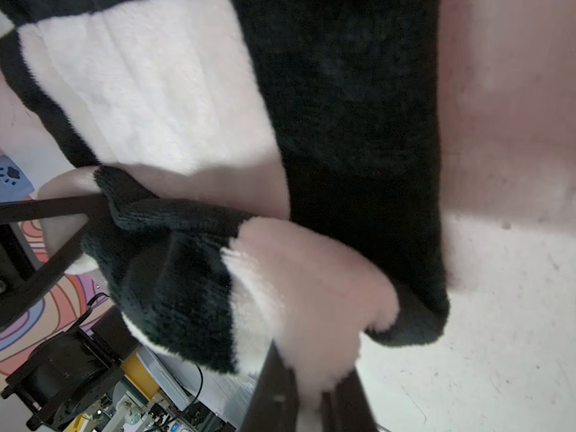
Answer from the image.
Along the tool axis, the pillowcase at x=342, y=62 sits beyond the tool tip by 17mm.
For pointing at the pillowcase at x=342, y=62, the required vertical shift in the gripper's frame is up.
